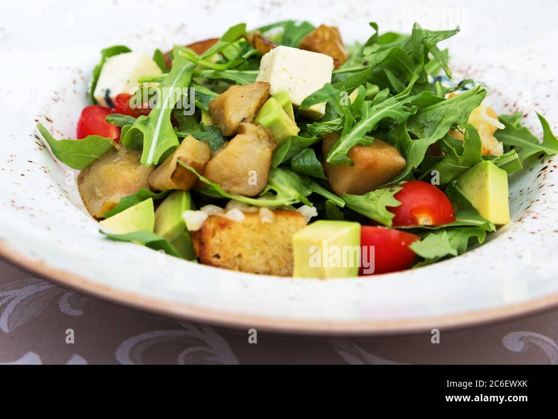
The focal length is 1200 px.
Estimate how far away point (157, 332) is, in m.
0.402
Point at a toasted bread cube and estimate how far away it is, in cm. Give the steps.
Position in the image: (250, 242)
Opposite edges: (192, 244), (304, 228)
Size in pixels = sqrt((304 - 192)^2 + (244 - 228)^2) = 113 px
Real size: about 3.8 cm
Depth = focal length * real size / size in pixels = 1200 * 3.8 / 113 = 40.4 cm
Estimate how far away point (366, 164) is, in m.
0.433
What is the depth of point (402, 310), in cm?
34.9
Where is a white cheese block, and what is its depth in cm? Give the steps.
Position in the image: (296, 74)
Opposite edges: (261, 59), (323, 85)
Size in pixels = sqrt((323 - 261)^2 + (85 - 59)^2) = 67 px
Real size: about 2.6 cm
Depth = focal length * real size / size in pixels = 1200 * 2.6 / 67 = 46.6 cm
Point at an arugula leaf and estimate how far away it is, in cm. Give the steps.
Position in the image: (245, 199)
Opposite edges: (178, 163), (291, 203)
Size in pixels = sqrt((291 - 178)^2 + (203 - 163)^2) = 120 px
Real size: about 4.2 cm
Depth = focal length * real size / size in pixels = 1200 * 4.2 / 120 = 42.0 cm
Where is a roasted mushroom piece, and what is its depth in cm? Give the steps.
Position in the image: (363, 166)
Opposite edges: (324, 170), (406, 162)
Size in pixels = sqrt((406 - 324)^2 + (170 - 162)^2) = 82 px
Real size: about 3.0 cm
Depth = focal length * real size / size in pixels = 1200 * 3.0 / 82 = 43.9 cm
